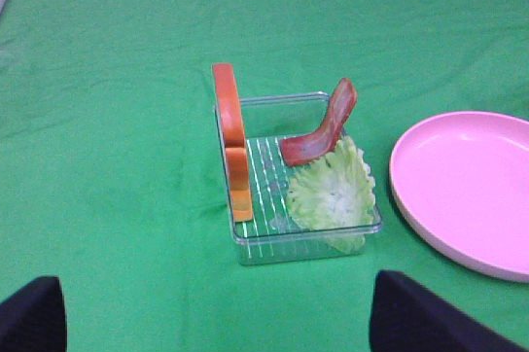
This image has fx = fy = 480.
The forward offset of the lettuce from the gripper's fingertips along the tool axis is 361 mm.
To center on the lettuce, the arm must translate right.
